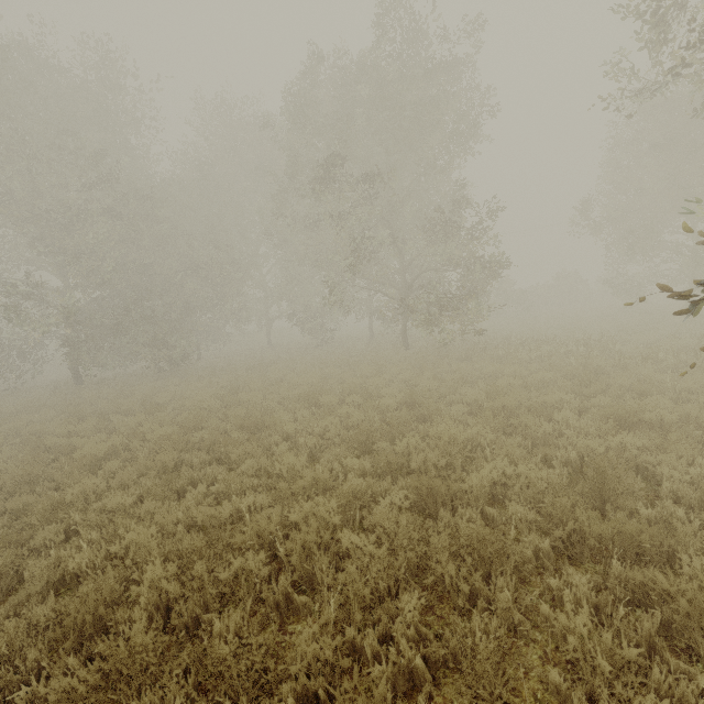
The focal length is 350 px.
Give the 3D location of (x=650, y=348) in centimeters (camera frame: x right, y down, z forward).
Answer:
(911, -12, 1074)

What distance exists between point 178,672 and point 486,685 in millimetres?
2354

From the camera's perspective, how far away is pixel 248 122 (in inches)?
880

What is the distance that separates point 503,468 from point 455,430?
4.28 feet

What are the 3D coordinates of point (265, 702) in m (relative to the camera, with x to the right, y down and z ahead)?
(-0.63, 2.54, 2.55)

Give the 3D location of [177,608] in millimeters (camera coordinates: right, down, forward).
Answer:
(-1752, 2581, 3537)

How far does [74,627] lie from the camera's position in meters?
3.61

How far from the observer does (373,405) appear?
10094 millimetres

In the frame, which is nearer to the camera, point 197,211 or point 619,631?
point 619,631

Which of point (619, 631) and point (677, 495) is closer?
point (619, 631)

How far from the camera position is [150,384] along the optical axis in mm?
17906

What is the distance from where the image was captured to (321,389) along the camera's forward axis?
446 inches

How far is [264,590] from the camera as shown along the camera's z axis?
11.9ft

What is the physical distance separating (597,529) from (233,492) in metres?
5.08

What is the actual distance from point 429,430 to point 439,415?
1.90m

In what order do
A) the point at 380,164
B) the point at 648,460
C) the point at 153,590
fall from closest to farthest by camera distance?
the point at 153,590 < the point at 648,460 < the point at 380,164

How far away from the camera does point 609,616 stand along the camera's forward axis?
315 centimetres

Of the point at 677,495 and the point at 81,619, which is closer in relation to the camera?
the point at 81,619

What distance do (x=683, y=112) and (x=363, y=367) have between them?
20.7 meters

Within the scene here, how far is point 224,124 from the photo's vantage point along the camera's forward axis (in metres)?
23.7

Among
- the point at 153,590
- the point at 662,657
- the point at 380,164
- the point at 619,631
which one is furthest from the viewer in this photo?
the point at 380,164

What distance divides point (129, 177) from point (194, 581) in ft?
75.5

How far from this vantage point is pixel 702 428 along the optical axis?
623cm
